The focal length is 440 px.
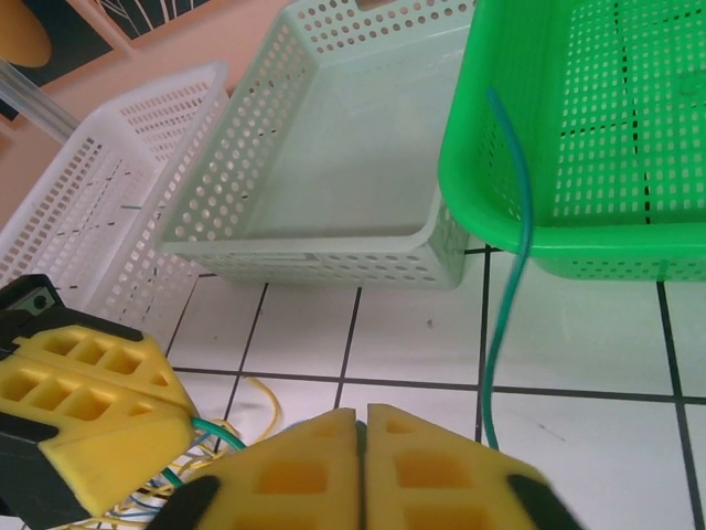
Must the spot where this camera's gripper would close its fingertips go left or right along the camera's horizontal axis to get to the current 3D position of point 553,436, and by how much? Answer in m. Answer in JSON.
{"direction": "right", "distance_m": 0.108}

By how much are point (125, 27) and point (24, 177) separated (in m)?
0.341

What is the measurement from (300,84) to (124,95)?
21.9cm

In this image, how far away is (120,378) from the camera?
14.4 cm

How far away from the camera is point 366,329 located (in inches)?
12.89

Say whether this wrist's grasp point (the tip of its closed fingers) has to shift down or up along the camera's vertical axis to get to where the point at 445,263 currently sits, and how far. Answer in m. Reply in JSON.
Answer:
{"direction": "up", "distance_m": 0.038}

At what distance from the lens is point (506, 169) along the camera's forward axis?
0.909ft

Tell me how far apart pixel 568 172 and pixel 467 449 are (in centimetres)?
29.4

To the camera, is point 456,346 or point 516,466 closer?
point 516,466

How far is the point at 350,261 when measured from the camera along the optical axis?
30.1cm

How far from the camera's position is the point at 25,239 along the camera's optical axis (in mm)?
502

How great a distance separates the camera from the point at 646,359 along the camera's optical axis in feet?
0.769

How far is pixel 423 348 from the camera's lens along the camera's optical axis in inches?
11.76

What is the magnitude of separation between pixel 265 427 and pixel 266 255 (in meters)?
0.129

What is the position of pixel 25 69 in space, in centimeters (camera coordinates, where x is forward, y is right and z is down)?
(71.8, -54.3, -33.3)

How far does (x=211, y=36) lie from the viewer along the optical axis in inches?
23.18

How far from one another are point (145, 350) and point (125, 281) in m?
0.225

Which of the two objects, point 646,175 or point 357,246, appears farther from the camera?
point 646,175

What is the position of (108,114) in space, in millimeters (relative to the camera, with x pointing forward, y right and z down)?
(555, -314, -199)

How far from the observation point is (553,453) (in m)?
0.233

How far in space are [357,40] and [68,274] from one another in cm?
44.8

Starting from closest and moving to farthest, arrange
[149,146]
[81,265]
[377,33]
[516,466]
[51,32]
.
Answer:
[516,466]
[377,33]
[81,265]
[149,146]
[51,32]

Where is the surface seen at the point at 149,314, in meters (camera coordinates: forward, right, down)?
(0.386, -0.181, 0.040)

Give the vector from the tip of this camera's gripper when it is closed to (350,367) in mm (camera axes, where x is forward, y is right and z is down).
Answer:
(225, -4, 37)

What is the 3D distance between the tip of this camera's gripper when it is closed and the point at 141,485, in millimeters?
90

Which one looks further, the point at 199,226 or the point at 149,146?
the point at 149,146

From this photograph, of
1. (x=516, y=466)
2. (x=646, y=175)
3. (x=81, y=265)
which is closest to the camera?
(x=516, y=466)
